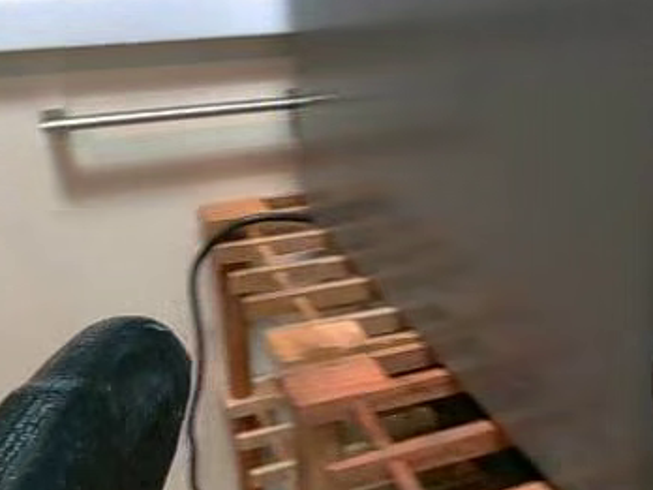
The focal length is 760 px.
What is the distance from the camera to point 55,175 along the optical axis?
0.567 metres

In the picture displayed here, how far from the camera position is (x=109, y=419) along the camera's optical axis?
0.074m

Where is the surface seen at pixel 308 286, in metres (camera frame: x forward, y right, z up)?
(0.506, -0.011, -0.028)

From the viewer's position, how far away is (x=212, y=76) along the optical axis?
1.885 feet

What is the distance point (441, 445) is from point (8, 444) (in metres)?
0.289

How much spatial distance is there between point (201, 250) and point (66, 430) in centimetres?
53.4

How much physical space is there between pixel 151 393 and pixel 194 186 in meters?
0.525

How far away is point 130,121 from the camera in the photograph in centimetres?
55.7

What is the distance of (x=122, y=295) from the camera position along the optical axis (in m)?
0.618

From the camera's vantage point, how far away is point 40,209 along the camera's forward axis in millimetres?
573

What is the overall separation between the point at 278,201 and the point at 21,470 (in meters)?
0.551

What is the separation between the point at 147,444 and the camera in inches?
3.33

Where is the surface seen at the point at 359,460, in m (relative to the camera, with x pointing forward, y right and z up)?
(0.331, 0.015, -0.096)

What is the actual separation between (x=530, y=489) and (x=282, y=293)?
21.5cm

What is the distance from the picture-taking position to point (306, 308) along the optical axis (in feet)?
1.505

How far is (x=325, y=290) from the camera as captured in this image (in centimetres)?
48.0

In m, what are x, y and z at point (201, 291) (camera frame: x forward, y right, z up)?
(0.636, -0.103, -0.040)

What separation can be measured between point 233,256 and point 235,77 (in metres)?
0.135
